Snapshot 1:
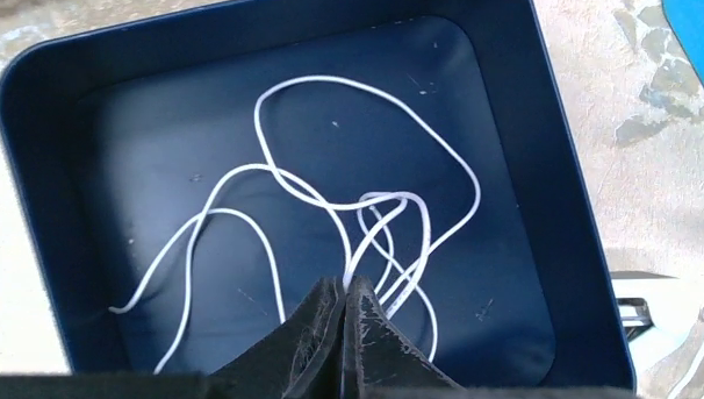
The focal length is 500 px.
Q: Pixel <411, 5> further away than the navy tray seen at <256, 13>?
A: yep
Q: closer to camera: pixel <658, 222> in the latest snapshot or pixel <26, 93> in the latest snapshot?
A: pixel <26, 93> in the latest snapshot
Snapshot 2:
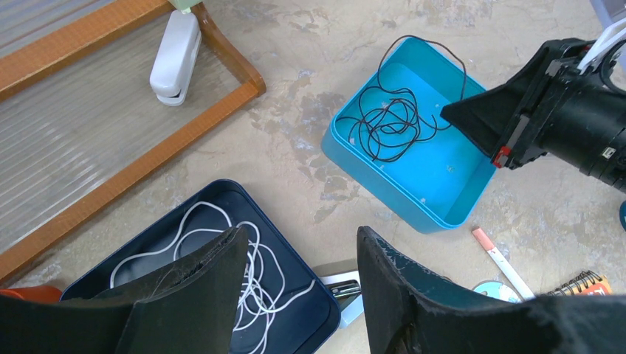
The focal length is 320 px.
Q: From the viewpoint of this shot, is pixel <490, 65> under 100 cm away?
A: yep
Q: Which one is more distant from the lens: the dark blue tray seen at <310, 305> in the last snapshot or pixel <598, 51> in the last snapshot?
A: dark blue tray seen at <310, 305> in the last snapshot
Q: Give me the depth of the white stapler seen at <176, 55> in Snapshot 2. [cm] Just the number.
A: 33
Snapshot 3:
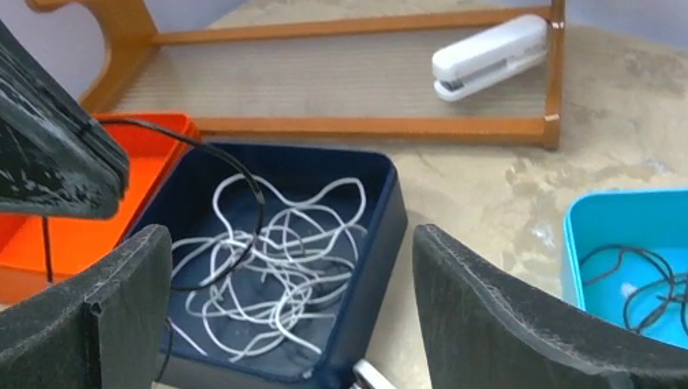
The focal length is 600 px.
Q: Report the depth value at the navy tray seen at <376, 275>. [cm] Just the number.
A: 40
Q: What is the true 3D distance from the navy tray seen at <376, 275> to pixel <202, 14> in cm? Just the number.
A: 52
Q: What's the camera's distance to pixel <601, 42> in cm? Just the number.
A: 56
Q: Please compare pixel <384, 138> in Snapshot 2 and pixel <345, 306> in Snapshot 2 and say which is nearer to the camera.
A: pixel <345, 306> in Snapshot 2
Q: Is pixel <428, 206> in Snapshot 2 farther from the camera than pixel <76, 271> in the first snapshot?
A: yep
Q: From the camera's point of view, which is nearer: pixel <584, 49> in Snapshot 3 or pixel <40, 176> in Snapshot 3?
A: pixel <40, 176> in Snapshot 3
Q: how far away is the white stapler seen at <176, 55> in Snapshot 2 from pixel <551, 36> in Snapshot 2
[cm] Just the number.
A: 58
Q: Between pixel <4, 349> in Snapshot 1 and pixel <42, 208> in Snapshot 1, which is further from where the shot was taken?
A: pixel <4, 349> in Snapshot 1
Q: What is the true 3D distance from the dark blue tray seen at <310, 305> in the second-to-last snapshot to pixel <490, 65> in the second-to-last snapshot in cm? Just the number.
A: 44
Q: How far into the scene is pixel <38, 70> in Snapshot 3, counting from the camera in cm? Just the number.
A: 13
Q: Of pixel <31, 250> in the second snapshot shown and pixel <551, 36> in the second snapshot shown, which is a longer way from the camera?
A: pixel <551, 36> in the second snapshot shown
